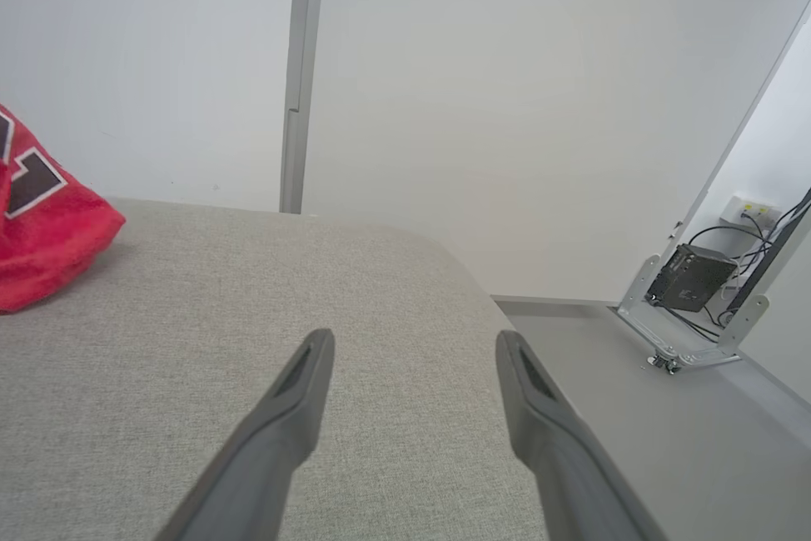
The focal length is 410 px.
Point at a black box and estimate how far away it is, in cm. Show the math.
Position in the image: (697, 269)
Edges: (671, 307), (711, 250)
Span in the image = sqrt((711 - 671)^2 + (307 - 250)^2) = 70 px
True span: about 20.9 cm
Distance = focal length * true span / span in the image = 410 * 20.9 / 70 = 122.4 cm
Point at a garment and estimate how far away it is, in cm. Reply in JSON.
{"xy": [20, 223], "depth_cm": 26.0}
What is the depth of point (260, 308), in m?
0.318
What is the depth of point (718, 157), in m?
0.932
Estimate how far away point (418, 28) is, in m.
0.641
